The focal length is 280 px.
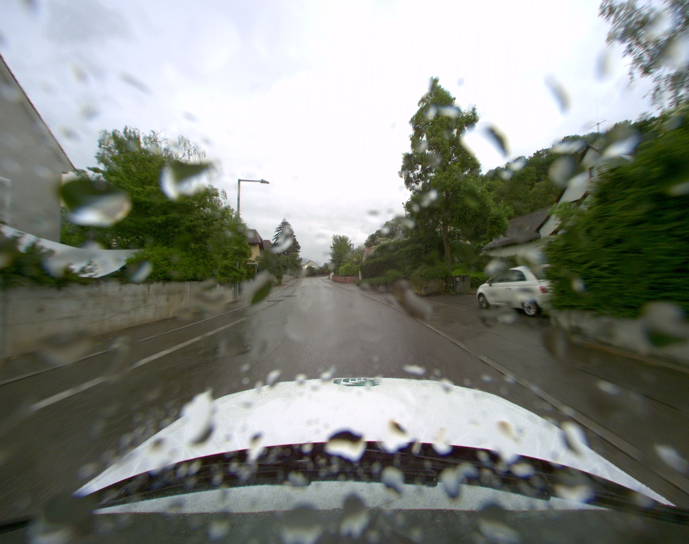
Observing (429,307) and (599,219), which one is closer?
(599,219)

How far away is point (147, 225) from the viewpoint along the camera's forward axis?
10989mm

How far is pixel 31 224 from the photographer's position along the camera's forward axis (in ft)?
32.7

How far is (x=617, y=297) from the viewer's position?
15.5 feet

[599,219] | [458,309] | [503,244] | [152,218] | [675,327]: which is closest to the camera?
[675,327]

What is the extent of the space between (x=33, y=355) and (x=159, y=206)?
23.7 ft

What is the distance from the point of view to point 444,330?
6.79 meters

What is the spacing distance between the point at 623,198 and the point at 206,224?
13309mm

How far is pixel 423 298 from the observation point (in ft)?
50.5

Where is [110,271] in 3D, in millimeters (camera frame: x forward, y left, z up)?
(9503, 7810, 5)

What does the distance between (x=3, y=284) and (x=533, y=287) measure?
1236cm

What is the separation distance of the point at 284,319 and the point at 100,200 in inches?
305

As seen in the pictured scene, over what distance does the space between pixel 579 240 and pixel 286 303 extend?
1409 cm

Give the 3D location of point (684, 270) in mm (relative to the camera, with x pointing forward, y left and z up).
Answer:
(3785, -4819, 22)

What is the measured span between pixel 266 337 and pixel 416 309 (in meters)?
5.84

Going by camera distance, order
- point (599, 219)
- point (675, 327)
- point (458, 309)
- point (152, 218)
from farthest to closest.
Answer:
point (152, 218), point (458, 309), point (599, 219), point (675, 327)

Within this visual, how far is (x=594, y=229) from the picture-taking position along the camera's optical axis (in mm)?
5087

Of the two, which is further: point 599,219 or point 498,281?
point 498,281

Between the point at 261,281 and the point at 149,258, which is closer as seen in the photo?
the point at 149,258

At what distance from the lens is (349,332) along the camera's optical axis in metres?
7.21

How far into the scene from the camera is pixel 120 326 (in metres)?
8.45

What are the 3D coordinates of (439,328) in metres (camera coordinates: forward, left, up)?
(7.02, -2.46, -1.44)

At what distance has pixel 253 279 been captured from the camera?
102 feet
